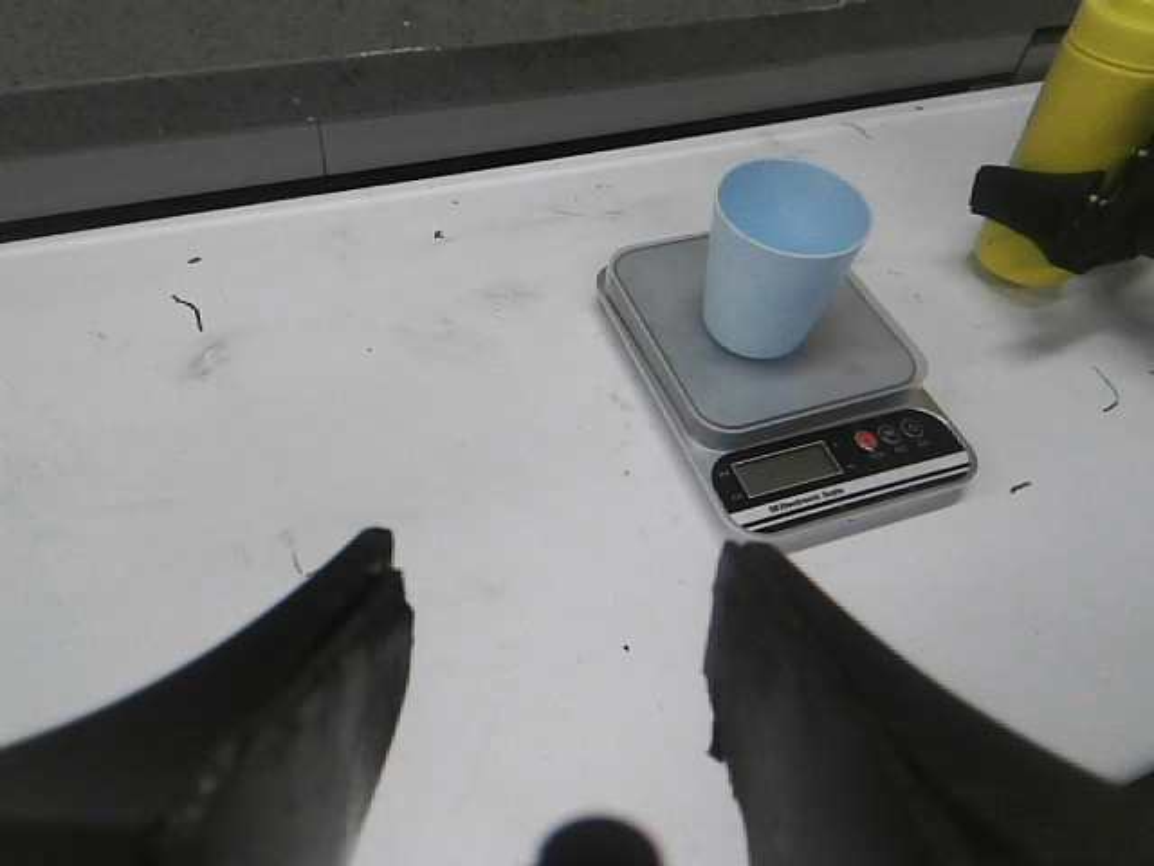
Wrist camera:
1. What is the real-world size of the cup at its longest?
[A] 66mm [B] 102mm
B
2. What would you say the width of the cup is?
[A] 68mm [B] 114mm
A
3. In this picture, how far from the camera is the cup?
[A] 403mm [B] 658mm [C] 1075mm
A
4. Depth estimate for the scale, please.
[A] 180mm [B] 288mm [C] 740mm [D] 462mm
D
